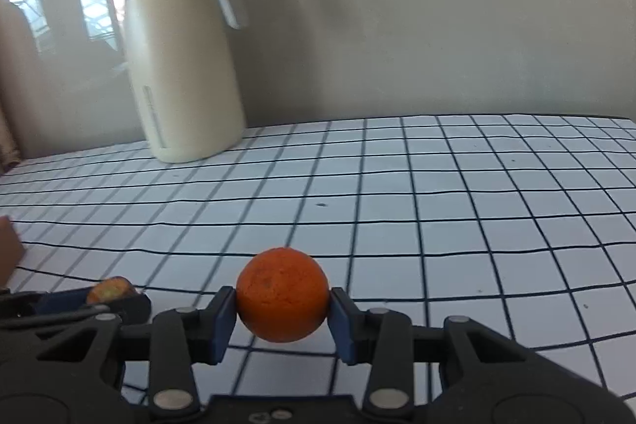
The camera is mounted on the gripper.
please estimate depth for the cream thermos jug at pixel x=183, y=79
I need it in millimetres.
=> 389 millimetres
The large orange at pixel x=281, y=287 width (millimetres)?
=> 35 millimetres
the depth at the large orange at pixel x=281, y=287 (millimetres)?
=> 133 millimetres
